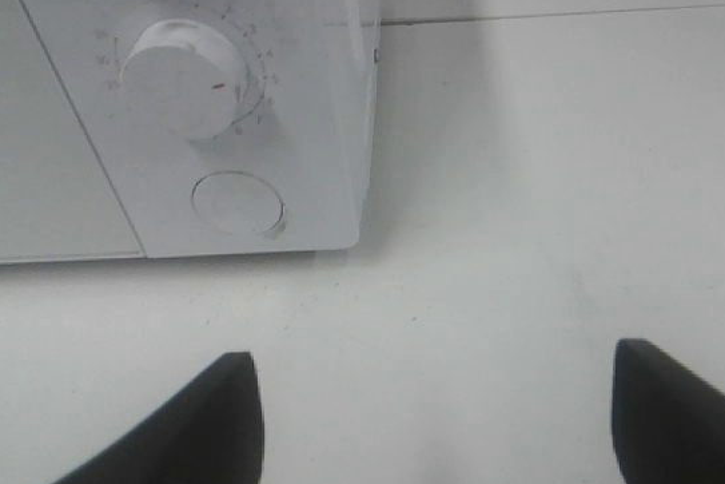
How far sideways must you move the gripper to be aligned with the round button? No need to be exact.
0.07 meters left

